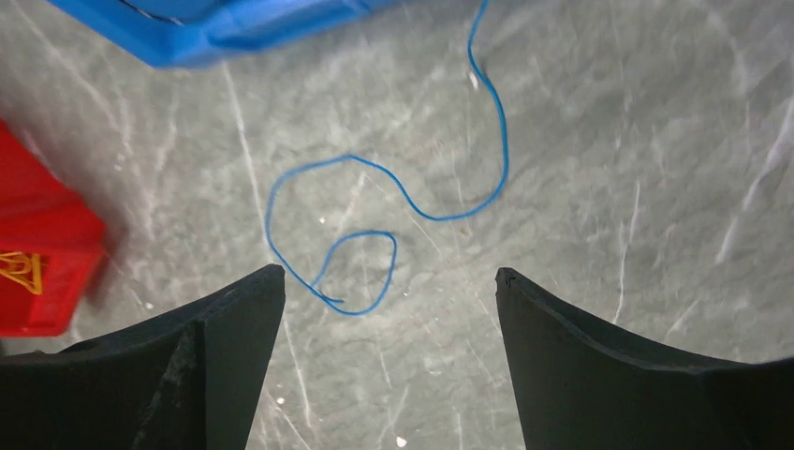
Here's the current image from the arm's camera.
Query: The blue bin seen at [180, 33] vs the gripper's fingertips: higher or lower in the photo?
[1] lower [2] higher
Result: [2] higher
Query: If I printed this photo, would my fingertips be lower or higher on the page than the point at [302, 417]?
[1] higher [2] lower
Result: [1] higher
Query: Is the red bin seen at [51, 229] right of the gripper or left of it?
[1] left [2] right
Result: [1] left
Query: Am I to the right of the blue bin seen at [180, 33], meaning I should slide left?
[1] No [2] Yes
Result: [2] Yes
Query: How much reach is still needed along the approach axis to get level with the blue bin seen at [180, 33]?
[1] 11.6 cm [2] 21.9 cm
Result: [1] 11.6 cm
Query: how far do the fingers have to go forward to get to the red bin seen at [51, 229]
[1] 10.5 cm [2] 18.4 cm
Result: [1] 10.5 cm
